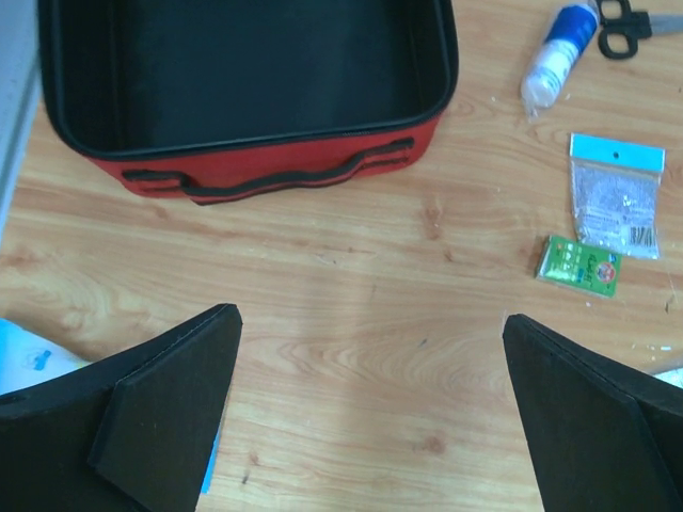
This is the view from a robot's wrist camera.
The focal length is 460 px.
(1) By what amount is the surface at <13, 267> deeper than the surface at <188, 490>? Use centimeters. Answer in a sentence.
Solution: Relative to the camera, the surface at <13, 267> is deeper than the surface at <188, 490> by 24.5 centimeters.
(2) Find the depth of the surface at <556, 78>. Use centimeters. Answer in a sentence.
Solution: The photo places the surface at <556, 78> at a depth of 34.5 centimeters.
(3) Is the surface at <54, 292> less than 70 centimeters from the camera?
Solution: yes
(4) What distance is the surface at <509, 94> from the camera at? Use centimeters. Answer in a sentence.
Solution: From the viewpoint of this photo, the surface at <509, 94> is 37.6 centimeters away.
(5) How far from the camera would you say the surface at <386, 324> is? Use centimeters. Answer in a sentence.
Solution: The distance between the lens and the surface at <386, 324> is 34.8 centimeters.
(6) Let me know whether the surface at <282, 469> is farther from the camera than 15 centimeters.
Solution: yes
